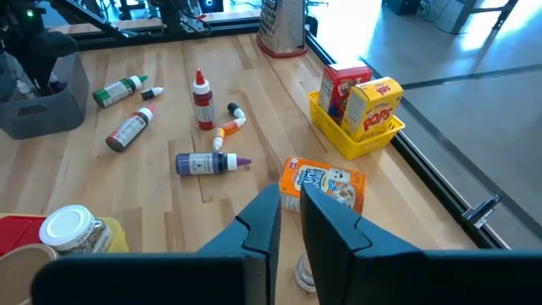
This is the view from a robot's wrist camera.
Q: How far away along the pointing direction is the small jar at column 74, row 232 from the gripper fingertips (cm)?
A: Around 12.6 cm forward.
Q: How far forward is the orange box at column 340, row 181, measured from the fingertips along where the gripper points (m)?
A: About 0.264 m along the axis.
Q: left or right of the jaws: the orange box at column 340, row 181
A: Right for the orange box at column 340, row 181.
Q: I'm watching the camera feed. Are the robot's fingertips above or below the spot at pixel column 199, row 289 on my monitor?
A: In the shot, the robot's fingertips are above the spot at pixel column 199, row 289.
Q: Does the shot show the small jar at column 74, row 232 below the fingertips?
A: Yes.
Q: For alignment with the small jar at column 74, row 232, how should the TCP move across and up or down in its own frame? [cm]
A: The in-plane displacement from the gripper axis to the small jar at column 74, row 232 amounts to 20.3 cm to the left and 11.5 cm down.
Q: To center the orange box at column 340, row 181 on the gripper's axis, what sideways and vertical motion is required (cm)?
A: Move 9.2 cm to the right and 12.9 cm down.
